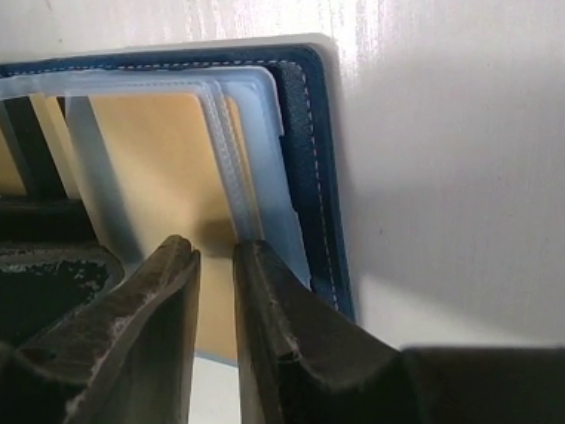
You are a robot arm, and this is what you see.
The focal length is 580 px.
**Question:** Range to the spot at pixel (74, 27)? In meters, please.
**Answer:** Maybe 0.146 meters.

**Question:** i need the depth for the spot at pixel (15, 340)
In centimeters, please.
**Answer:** It's 15.1 centimeters away.

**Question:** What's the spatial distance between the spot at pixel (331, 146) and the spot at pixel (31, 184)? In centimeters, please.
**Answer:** Best guess: 9.5 centimeters.

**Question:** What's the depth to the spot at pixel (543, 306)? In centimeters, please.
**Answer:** It's roughly 13.5 centimeters from the lens.

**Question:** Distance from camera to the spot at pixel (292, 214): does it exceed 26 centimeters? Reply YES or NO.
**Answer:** NO

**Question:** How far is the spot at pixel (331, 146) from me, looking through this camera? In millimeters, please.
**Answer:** It's 132 millimeters away.

